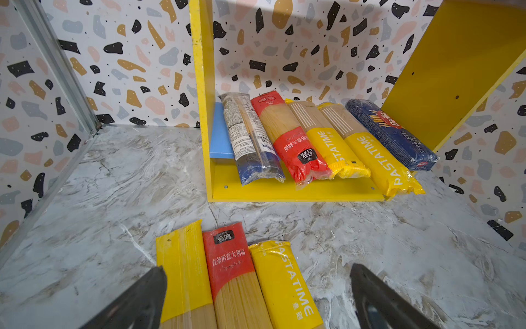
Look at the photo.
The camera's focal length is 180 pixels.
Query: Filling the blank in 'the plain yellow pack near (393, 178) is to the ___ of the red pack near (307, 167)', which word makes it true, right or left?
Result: right
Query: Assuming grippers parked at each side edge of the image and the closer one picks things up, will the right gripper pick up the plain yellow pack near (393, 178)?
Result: yes
